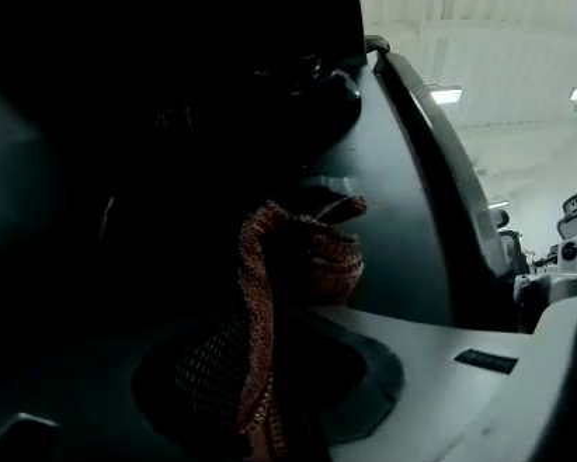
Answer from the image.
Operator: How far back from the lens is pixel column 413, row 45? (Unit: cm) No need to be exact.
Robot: Its depth is about 142 cm.
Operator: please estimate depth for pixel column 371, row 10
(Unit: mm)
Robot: Looks like 1183 mm.
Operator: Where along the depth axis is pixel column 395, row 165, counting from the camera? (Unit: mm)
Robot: Somewhere near 148 mm.
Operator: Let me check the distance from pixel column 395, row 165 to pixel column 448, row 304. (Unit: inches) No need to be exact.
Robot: Approximately 4 in.
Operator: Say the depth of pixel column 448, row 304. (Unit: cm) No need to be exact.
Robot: 12 cm from the camera.
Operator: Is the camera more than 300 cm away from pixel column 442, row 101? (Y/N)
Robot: N
